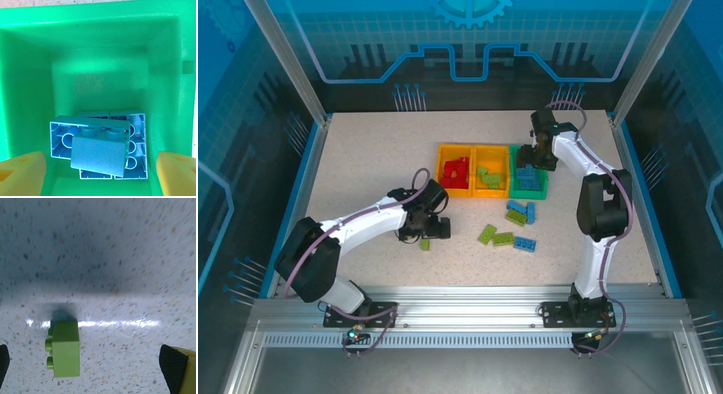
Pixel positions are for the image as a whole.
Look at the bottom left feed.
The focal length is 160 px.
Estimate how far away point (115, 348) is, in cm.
15.0
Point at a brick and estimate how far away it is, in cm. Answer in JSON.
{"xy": [63, 348], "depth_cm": 11.0}
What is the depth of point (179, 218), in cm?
11.9
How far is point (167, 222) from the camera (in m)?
0.12
